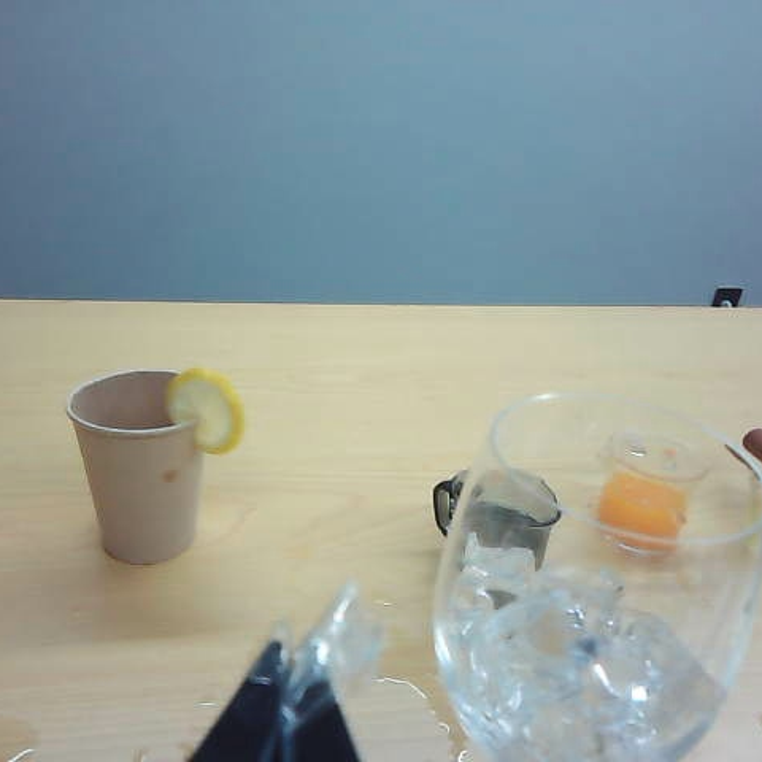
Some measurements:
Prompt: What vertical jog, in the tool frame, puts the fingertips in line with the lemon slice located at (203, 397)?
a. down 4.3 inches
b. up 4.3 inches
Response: a

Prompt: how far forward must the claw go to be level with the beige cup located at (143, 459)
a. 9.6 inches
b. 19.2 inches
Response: a

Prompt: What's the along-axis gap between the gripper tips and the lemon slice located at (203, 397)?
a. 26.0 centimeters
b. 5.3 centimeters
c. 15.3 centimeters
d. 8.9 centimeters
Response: a

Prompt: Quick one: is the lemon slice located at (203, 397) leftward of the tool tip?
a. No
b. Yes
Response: b

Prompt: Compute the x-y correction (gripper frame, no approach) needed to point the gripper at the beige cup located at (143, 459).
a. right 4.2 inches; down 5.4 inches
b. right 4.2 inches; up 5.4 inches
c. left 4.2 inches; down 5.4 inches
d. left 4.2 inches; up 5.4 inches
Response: c

